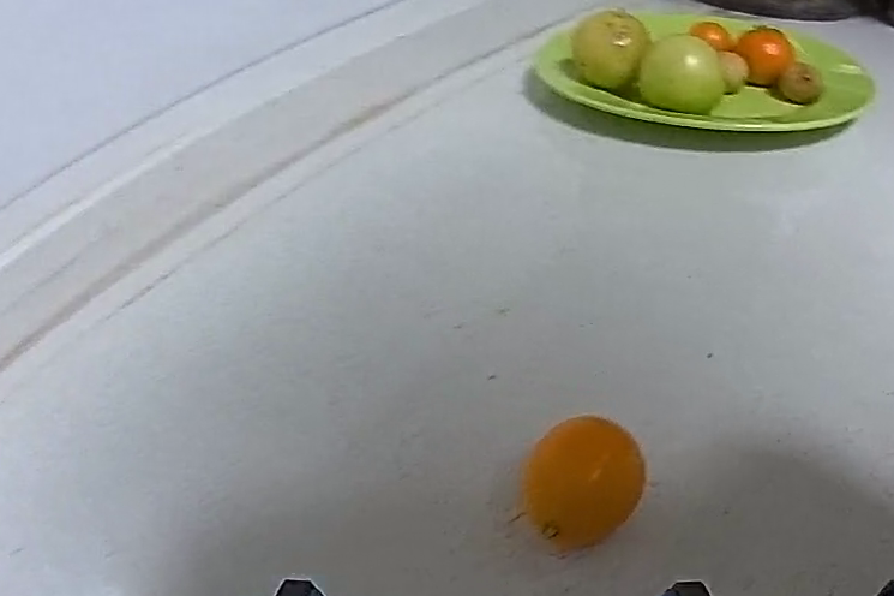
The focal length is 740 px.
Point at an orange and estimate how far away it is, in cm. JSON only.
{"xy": [583, 480], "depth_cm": 19.1}
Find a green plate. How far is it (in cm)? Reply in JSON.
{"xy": [557, 66], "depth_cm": 43.2}
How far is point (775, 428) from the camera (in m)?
0.23
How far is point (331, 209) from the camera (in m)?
0.36
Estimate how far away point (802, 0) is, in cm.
54.0
